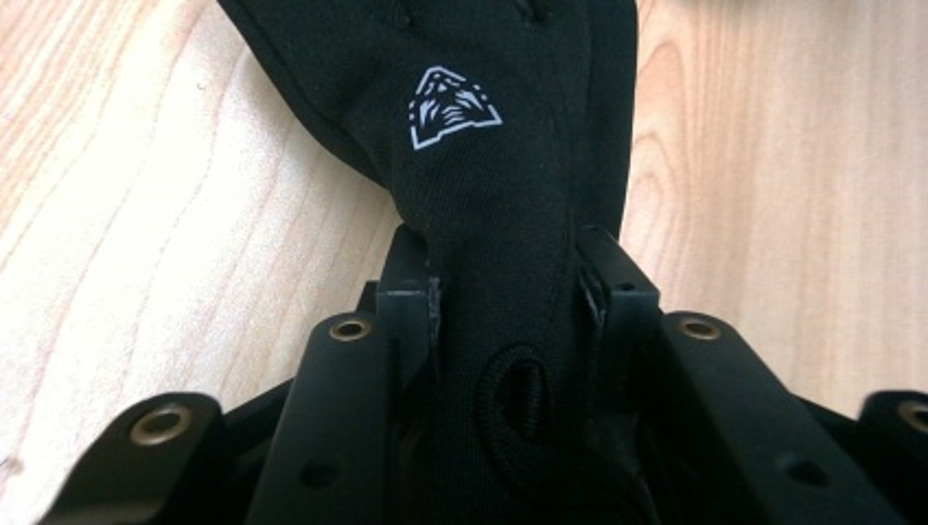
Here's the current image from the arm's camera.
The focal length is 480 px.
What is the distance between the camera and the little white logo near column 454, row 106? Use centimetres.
10 centimetres
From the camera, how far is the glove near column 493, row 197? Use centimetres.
9 centimetres
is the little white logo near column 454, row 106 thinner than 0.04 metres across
yes
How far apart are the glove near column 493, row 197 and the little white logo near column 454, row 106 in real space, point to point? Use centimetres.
2 centimetres
